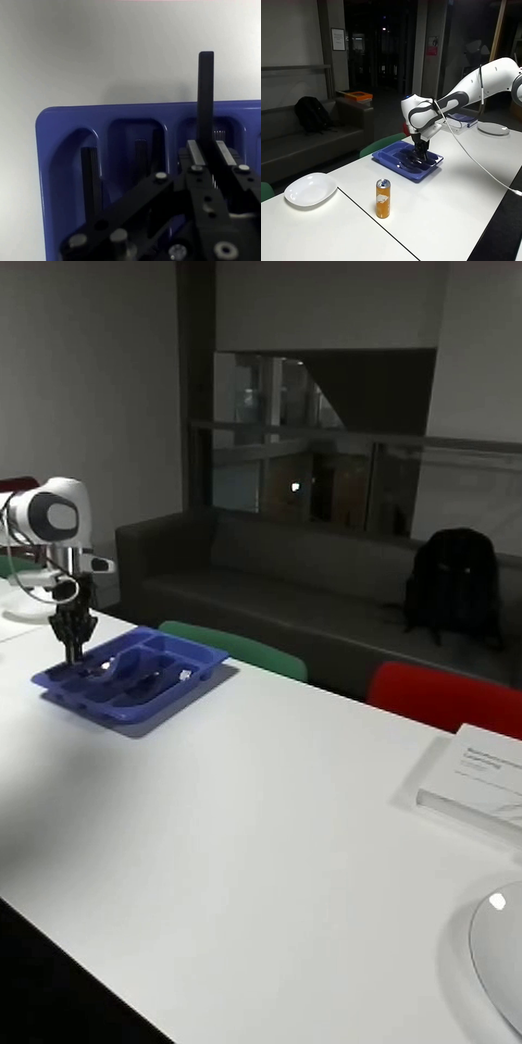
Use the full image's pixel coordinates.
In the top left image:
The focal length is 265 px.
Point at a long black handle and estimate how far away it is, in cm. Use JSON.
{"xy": [206, 83], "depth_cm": 17.1}
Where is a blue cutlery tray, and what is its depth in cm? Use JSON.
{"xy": [147, 110], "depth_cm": 23.8}
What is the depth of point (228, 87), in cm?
27.0
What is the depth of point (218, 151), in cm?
15.6
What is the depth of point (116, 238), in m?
0.087
